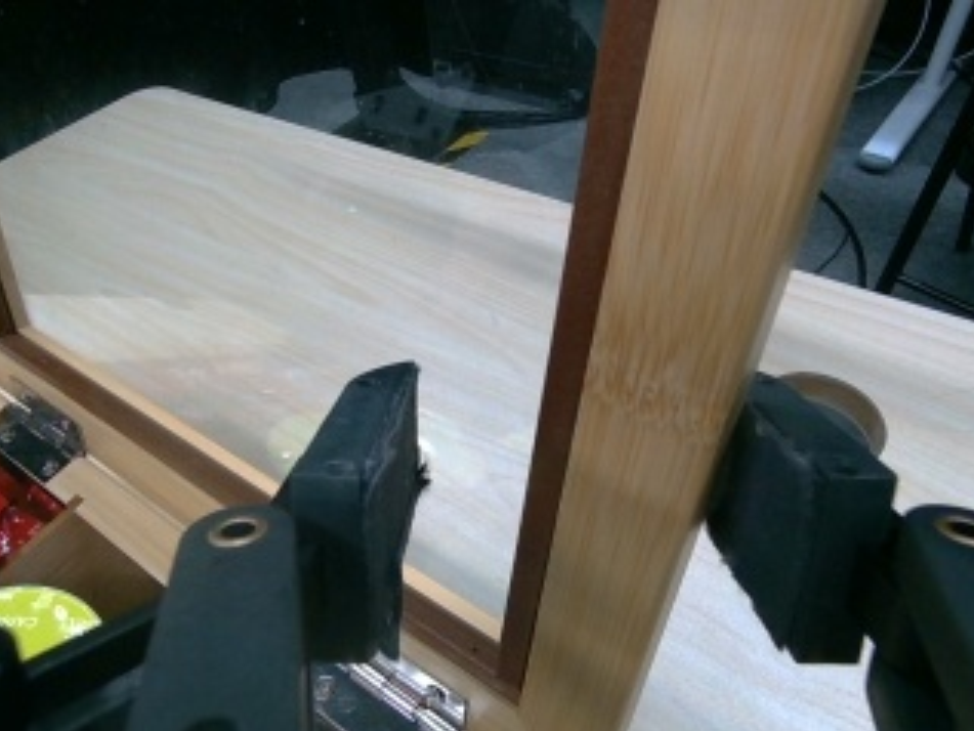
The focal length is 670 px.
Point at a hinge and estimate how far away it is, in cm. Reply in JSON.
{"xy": [38, 437], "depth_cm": 19.8}
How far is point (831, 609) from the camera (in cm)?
7.2
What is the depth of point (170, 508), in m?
0.17
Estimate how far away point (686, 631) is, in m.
0.21
